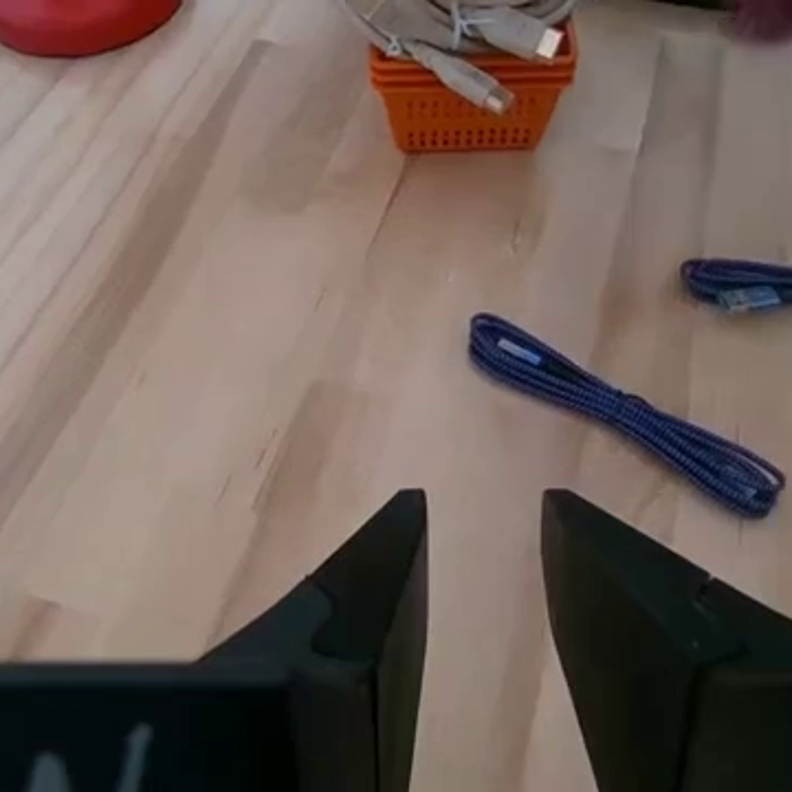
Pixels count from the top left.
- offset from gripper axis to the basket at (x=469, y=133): Right: 1.6 centimetres; up: 6.2 centimetres.
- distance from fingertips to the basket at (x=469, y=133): 36.8 centimetres.
